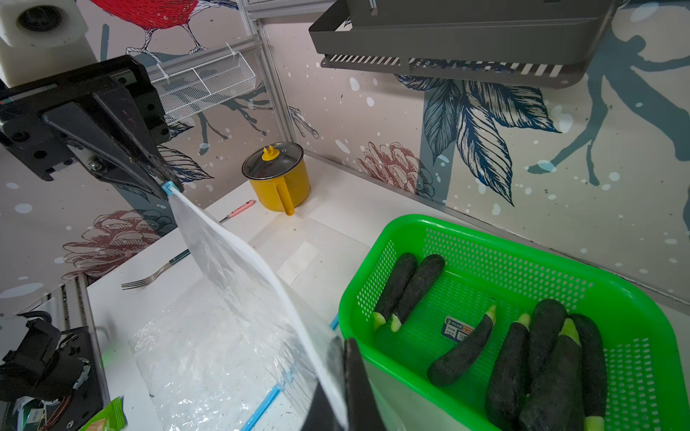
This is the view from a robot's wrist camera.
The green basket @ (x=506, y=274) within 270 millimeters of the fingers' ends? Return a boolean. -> False
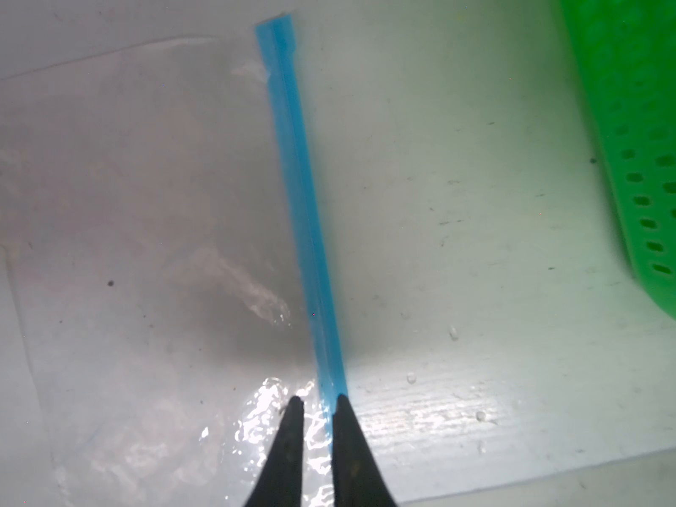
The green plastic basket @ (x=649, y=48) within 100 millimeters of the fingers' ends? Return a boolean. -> False
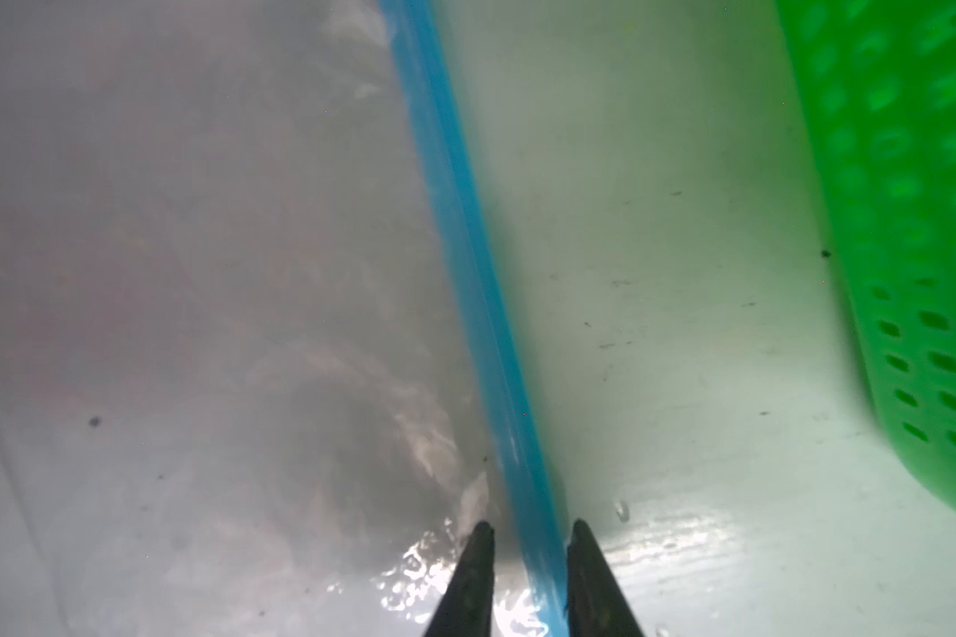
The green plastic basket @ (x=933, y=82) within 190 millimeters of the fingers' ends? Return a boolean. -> True
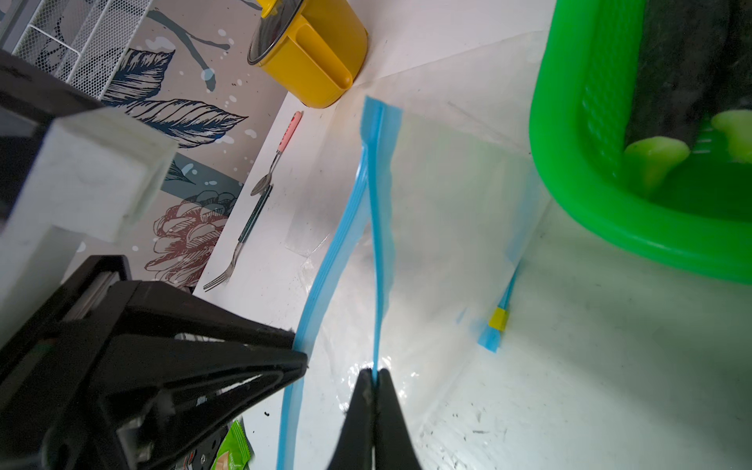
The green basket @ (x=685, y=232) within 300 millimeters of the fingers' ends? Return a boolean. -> True
